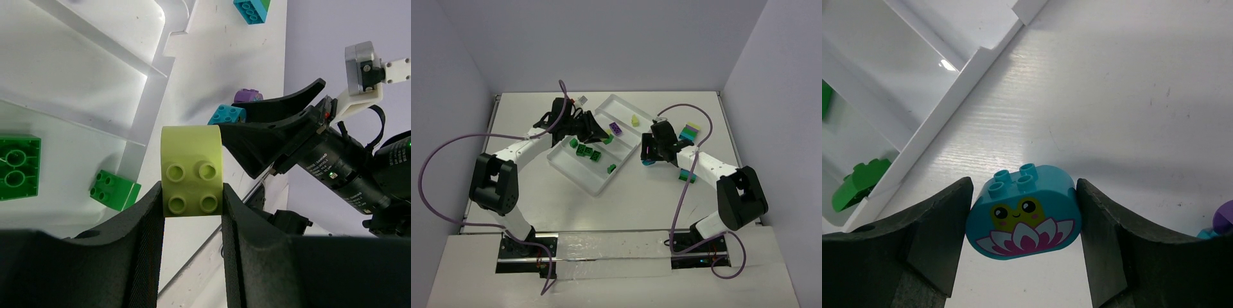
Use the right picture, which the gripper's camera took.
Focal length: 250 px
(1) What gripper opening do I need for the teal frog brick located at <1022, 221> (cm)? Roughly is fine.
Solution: 6
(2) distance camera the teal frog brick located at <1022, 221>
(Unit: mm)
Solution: 126
